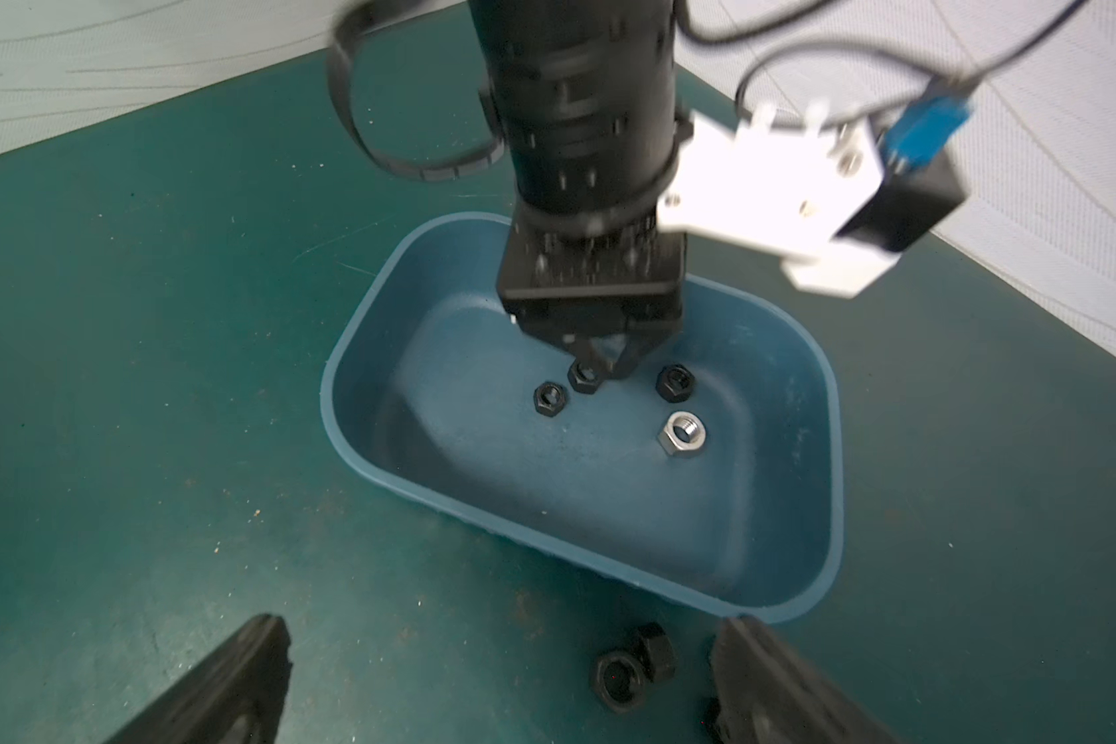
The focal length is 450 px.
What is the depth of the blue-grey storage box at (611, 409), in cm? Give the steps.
Physical size ≈ 25.1 cm
Edges: (355, 312), (843, 498)
Size in the image = √((843 - 355)² + (498 - 312)²) = 522 px
Distance from the camera = focal length · physical size / size in the image = 450 · 25.1 / 522 = 21.6 cm
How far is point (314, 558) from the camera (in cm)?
24.0
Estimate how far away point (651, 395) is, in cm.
30.2
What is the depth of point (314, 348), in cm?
30.3
